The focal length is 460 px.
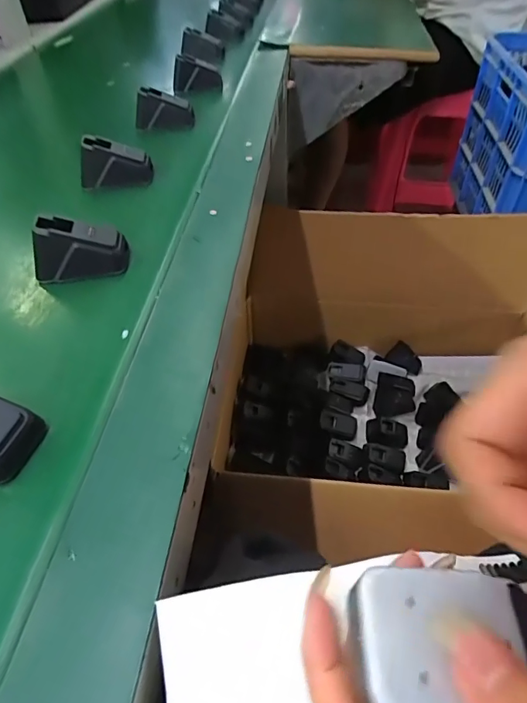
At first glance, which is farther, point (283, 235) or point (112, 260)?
point (283, 235)

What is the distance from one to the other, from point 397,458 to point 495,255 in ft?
1.17

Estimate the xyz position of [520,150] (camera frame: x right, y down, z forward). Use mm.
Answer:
(411, -321, 737)

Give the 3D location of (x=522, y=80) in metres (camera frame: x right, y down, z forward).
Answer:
(0.413, -0.432, 0.734)

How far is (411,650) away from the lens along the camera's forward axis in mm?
145

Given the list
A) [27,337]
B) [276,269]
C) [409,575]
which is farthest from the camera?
[276,269]

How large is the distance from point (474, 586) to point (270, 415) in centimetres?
62.4

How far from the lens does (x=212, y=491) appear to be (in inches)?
23.31

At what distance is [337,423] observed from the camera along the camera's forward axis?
0.74 m

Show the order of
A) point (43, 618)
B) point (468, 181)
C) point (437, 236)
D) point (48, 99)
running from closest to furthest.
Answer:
point (43, 618) < point (437, 236) < point (48, 99) < point (468, 181)

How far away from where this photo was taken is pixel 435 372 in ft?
2.90

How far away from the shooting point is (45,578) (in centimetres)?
20.1

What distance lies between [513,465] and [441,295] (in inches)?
27.82

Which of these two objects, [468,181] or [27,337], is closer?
[27,337]

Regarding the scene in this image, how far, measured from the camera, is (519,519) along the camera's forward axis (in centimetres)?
13.4

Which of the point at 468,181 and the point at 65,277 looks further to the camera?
the point at 468,181

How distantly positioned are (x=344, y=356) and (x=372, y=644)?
2.449 feet

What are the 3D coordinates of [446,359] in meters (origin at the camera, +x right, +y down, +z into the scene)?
(0.350, 0.015, 0.879)

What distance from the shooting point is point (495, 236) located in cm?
70.3

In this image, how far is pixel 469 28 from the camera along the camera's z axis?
1231mm

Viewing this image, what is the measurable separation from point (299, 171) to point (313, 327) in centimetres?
107.1

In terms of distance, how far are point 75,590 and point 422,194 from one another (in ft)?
5.32

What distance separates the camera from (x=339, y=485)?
0.59m
